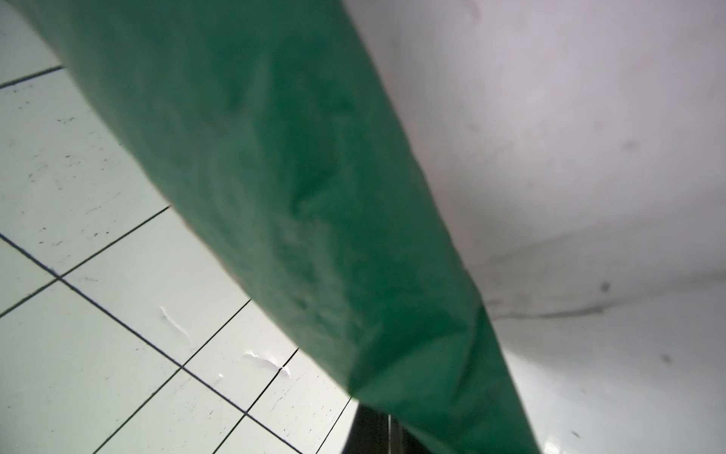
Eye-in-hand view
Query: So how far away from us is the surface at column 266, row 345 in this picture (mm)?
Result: Somewhere near 210 millimeters.
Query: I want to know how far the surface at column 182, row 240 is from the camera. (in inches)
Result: The depth is 7 inches.
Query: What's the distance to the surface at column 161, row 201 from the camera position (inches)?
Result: About 7 inches.
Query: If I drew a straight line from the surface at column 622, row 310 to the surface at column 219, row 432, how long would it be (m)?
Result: It's about 0.25 meters.
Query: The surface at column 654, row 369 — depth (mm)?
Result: It's 44 millimeters away.
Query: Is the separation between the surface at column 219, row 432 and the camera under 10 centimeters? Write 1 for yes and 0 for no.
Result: 0
